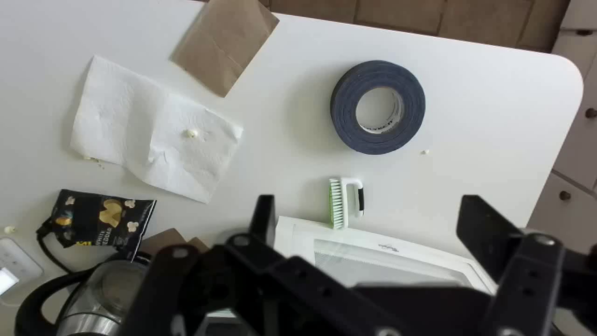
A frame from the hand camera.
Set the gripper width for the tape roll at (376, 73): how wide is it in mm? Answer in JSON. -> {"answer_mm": 158}
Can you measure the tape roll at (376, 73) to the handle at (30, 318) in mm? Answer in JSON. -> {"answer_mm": 688}
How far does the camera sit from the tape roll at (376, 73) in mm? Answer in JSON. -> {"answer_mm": 555}
